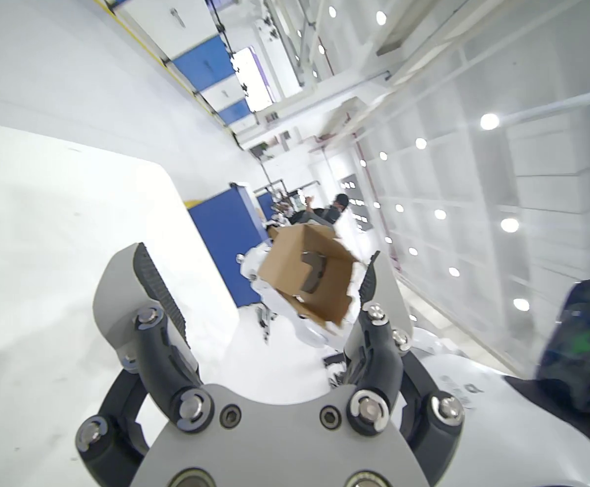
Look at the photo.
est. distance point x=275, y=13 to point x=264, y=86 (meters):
1.4
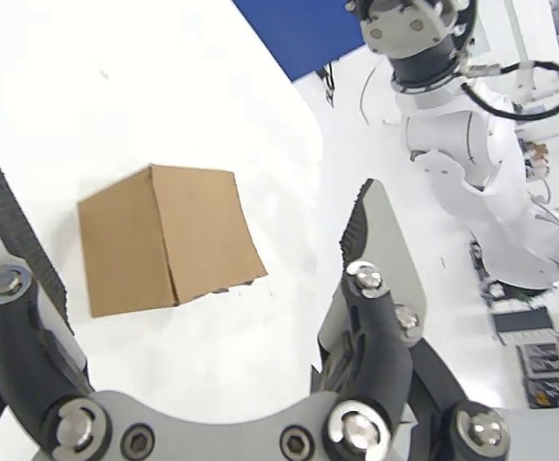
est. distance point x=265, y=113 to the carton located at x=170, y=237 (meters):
0.3
